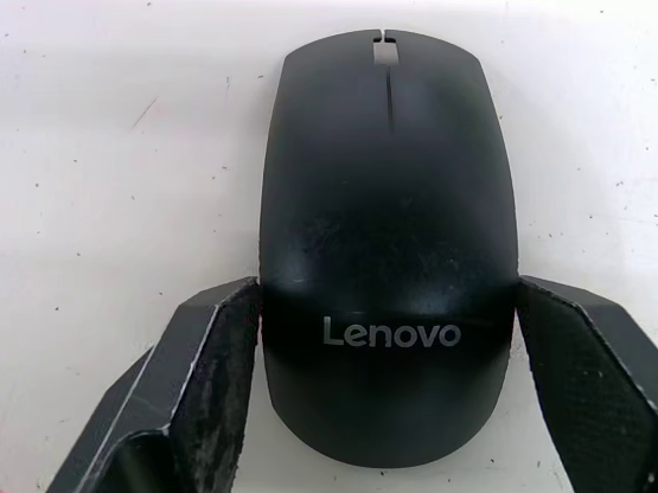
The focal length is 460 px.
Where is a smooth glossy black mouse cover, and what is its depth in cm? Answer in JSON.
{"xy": [390, 248], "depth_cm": 9.1}
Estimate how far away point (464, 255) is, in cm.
9.2
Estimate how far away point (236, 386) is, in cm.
8.3
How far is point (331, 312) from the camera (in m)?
0.09
